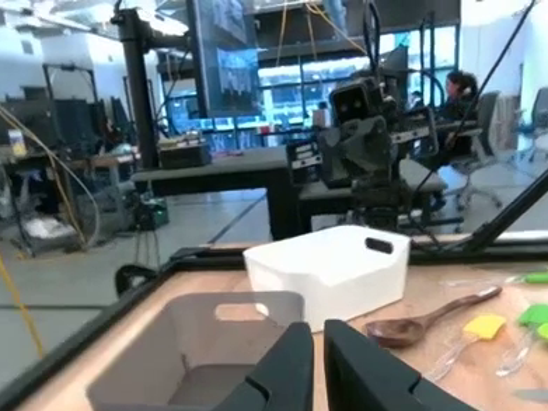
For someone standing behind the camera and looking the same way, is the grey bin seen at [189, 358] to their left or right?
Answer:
Left.
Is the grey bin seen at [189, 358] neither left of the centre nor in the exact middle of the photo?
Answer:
No.
